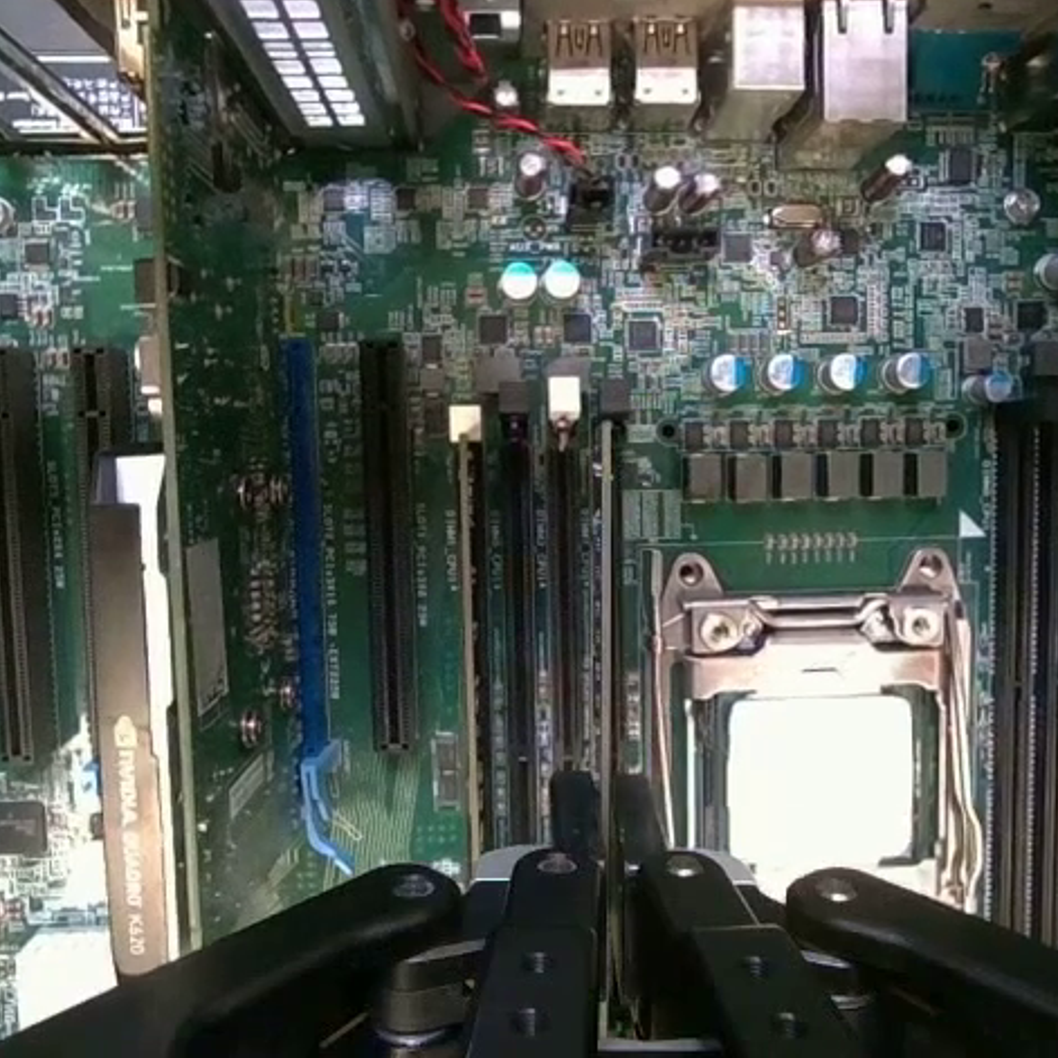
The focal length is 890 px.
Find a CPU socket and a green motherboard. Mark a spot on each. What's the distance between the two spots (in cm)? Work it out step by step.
CPU socket: at (823, 744), depth ~ 19.9 cm
Green motherboard: at (827, 317), depth ~ 20.0 cm
Gap across the image ~ 9.7 cm
Depth gap = 20.0 - 19.9 = 0.1 cm
Straight-line distance = sqrt(gap across the image**2 + depth gap**2) = sqrt(9.7**2 + 0.1**2) = 9.7 cm
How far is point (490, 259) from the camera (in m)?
0.196
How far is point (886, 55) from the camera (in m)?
0.168
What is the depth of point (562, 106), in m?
0.181
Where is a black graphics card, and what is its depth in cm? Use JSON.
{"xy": [138, 722], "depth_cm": 13.1}
